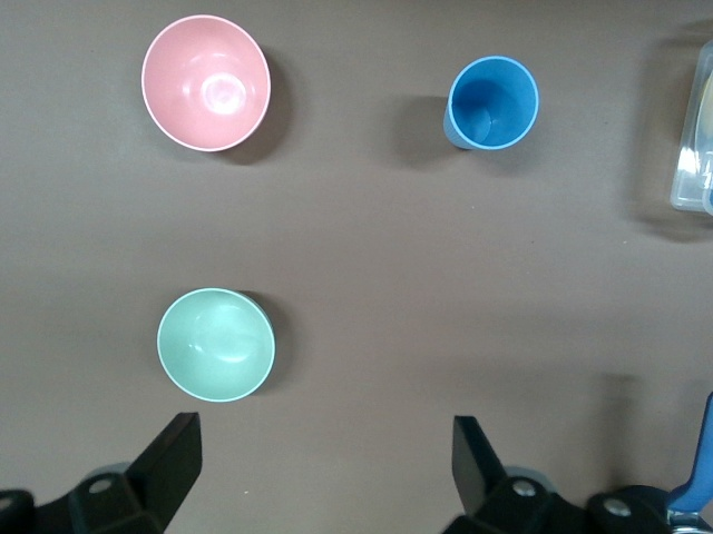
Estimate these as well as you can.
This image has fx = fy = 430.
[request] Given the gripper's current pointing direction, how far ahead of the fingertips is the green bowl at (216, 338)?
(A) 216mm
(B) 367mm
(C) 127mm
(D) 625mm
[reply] B
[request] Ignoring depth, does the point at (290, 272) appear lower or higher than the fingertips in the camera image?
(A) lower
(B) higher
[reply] B
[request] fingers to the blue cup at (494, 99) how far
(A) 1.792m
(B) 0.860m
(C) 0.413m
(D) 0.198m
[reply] C
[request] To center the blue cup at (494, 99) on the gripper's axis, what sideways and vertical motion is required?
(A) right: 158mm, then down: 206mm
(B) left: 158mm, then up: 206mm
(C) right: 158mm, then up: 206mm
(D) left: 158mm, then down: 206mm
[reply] C
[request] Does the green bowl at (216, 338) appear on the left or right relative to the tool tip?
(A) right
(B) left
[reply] B
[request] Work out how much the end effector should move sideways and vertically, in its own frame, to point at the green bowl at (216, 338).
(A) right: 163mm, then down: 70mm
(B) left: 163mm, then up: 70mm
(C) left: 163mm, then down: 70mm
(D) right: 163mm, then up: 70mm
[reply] C
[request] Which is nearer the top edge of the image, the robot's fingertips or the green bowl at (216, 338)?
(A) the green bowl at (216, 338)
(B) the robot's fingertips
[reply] A
